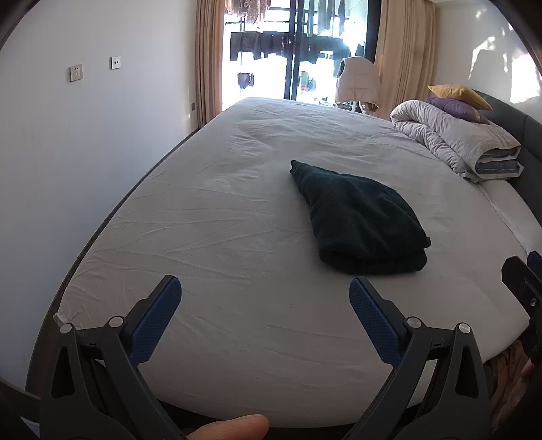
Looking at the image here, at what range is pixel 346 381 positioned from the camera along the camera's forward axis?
181 millimetres

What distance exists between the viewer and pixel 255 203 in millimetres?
429

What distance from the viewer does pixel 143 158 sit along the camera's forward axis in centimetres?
130.5

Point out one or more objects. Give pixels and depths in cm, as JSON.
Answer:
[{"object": "dark green folded garment", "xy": [359, 220], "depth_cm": 38.3}, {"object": "white bed sheet", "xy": [220, 237], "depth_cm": 34.9}]

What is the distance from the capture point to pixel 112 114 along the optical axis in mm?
873

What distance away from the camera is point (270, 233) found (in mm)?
366

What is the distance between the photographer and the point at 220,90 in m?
2.050

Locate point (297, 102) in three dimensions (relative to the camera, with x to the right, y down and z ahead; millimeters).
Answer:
(250, -895, 1444)

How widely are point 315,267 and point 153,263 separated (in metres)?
0.261

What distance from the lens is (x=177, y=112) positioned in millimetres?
1701

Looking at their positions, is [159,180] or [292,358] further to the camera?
[159,180]

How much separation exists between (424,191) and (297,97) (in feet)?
7.594

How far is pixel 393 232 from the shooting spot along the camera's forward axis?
37.4 centimetres

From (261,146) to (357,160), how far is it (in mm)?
340

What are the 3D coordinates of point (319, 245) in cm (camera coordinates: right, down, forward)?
(9.1, 4.8, 34.4)

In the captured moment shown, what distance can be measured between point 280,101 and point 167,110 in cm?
98.7

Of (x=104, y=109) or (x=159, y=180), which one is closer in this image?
(x=159, y=180)

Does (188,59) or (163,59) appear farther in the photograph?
(188,59)
